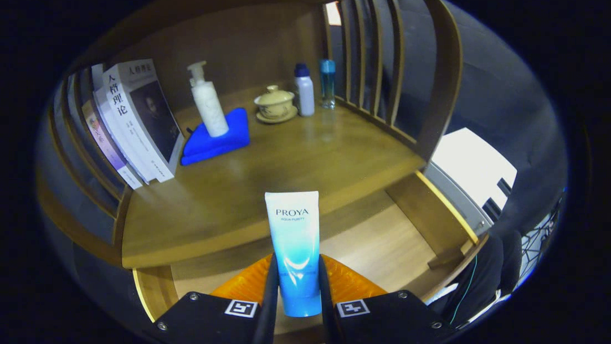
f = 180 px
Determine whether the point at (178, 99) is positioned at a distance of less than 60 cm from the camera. Yes.
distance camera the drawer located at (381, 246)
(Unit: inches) 10.4 in.
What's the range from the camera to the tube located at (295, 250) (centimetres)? 11.5 cm.
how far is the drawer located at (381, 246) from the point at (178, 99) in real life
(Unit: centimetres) 53.2 cm.
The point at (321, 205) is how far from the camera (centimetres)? 21.3 cm.
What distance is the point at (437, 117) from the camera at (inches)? 8.1 in.
